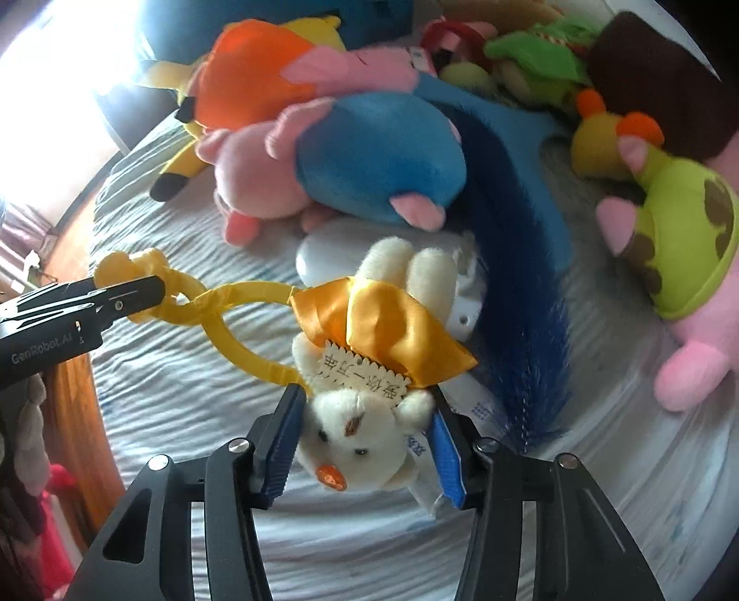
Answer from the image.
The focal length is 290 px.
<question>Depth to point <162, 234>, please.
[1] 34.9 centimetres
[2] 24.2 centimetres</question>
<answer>[2]</answer>
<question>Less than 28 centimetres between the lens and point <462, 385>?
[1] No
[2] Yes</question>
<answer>[2]</answer>
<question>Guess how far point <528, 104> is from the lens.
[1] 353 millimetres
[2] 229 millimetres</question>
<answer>[2]</answer>
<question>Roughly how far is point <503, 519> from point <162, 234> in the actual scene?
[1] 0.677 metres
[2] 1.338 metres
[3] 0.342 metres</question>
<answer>[3]</answer>
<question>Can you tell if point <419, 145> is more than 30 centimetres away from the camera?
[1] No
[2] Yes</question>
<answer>[1]</answer>
